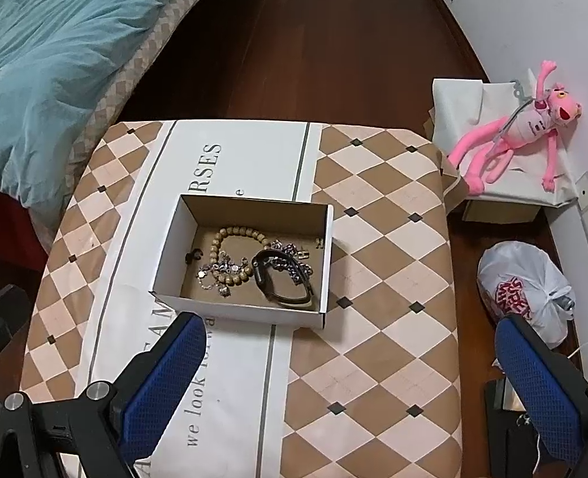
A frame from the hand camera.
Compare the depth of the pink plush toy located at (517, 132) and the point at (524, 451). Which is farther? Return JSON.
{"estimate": "pink plush toy located at (517, 132)"}

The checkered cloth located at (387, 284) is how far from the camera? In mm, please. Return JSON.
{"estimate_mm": 397}

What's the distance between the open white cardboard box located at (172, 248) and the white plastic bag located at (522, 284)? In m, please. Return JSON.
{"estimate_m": 0.695}

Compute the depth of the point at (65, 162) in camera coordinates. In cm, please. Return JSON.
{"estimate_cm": 51.2}

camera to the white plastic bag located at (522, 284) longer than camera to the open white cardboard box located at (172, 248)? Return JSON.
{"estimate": true}

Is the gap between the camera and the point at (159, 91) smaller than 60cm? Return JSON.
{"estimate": false}

